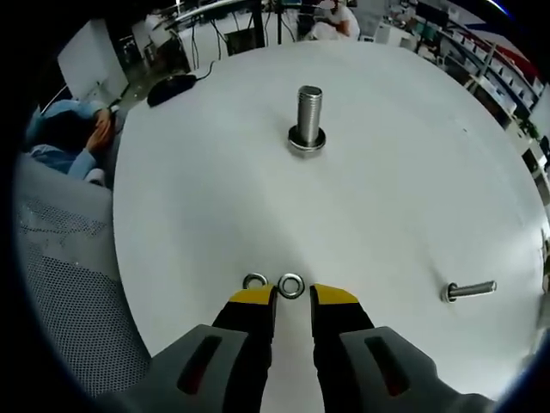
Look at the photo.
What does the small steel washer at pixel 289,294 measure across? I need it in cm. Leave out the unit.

1.9

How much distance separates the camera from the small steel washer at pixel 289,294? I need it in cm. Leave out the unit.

12.0

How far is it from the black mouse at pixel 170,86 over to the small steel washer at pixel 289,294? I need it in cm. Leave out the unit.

39.6

